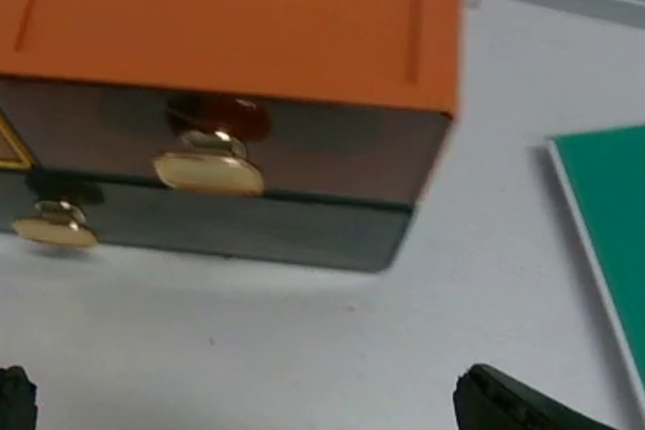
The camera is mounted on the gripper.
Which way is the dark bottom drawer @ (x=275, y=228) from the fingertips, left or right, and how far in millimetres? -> 14 to the right
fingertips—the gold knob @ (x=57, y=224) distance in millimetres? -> 199
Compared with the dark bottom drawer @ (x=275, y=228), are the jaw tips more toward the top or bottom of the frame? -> bottom
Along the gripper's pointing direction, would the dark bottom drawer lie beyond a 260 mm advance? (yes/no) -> no
